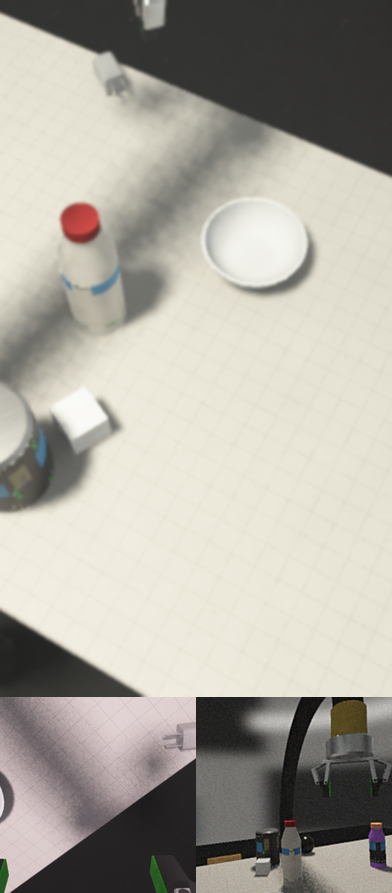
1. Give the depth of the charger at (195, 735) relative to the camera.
Approx. 30.1 centimetres.
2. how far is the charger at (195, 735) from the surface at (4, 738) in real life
Approx. 20.2 centimetres.
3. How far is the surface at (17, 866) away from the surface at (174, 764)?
Approx. 25.5 centimetres.
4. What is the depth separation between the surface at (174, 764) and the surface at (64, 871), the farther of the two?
Approx. 112.9 centimetres.
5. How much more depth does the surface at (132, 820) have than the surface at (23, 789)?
Approx. 98.7 centimetres.
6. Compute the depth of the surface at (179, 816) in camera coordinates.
Approx. 133.7 centimetres.
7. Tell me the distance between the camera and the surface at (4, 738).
Approx. 31.9 centimetres.
